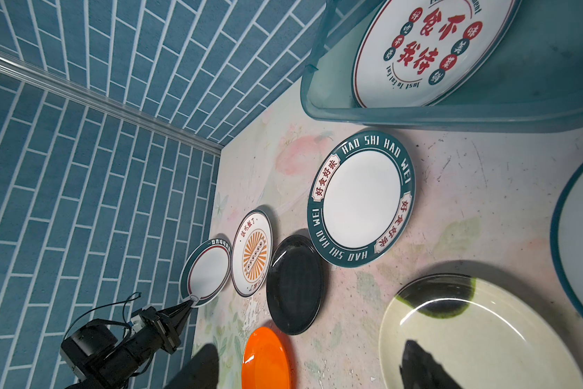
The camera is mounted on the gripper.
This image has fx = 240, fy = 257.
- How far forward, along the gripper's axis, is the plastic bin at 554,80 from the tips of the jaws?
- 17.2cm
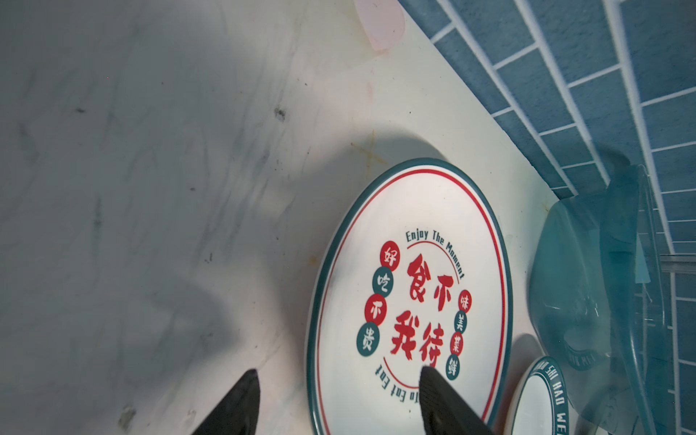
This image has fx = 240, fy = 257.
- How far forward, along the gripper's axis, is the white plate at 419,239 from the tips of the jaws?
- 9.6cm
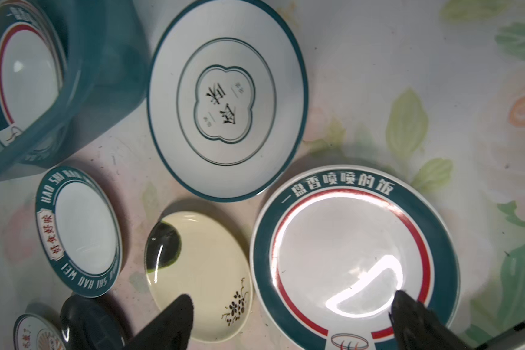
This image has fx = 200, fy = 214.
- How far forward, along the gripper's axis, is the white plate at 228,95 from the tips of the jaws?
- 17.4cm
